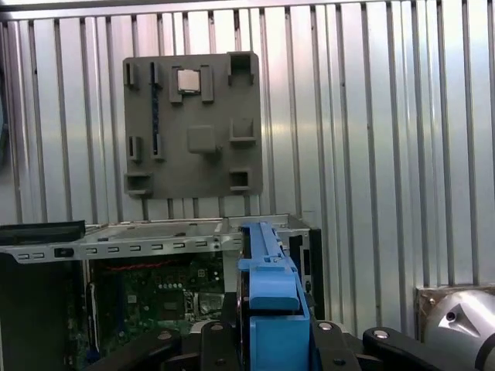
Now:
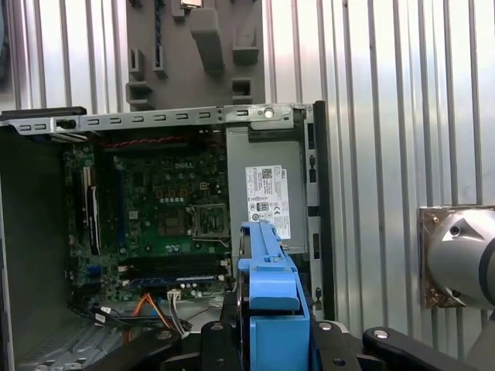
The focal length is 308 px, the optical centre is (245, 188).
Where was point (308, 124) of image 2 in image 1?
[304, 250]
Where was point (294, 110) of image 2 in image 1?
[290, 237]
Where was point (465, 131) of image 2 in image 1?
[462, 211]
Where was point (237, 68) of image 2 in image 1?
[234, 153]
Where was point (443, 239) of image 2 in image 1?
[440, 324]
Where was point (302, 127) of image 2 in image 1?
[297, 252]
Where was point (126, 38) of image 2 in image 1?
[124, 121]
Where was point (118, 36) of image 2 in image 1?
[116, 119]
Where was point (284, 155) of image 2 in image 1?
hidden
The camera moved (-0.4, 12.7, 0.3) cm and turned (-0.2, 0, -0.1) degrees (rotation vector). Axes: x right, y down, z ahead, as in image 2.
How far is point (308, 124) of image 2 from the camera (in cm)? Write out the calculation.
Match in image 1: (304, 250)
Lens distortion: small
Corrected for the turn = (304, 250) rotated by (0.2, 0, 0.1) degrees = (304, 249)
Disparity in y = 249 - 124 = 125 px
Pixels from centre = 249 - 188 = 61 px
Depth = (focal length * move down - pixels from centre * move ahead) / disparity = (308 * 12.7 - 61 * 0.3) / 125 = (3911.6 - 18.3) / 125 = 3893.3 / 125 = 31.1 cm
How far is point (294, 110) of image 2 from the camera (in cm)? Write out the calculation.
Match in image 1: (290, 237)
Lens distortion: small
Corrected for the turn = (290, 237) rotated by (0.2, 0, 0.1) degrees = (290, 236)
Disparity in y = 236 - 110 = 126 px
Pixels from centre = 236 - 188 = 48 px
Depth = (focal length * move down - pixels from centre * move ahead) / disparity = (308 * 12.7 - 48 * 0.3) / 126 = (3911.6 - 14.4) / 126 = 3897.2 / 126 = 30.9 cm
